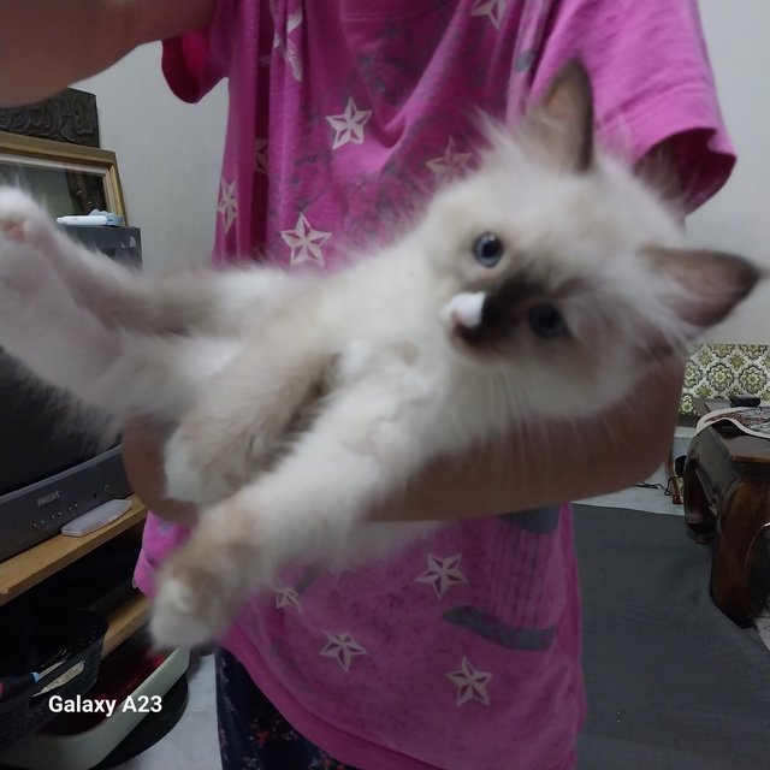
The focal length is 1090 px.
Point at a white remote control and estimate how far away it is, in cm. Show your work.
Position in the image: (95, 519)
Endpoints: (61, 533), (130, 502)
Size in the image = sqrt((130 - 61)**2 + (533 - 502)**2) = 76 px
True size ~ 12.0 cm
Depth = focal length * true size / size in the image = 1090 * 12.0 / 76 = 172.1 cm
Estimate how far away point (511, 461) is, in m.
0.73
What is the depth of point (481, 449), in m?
0.73
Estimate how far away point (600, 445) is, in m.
0.73
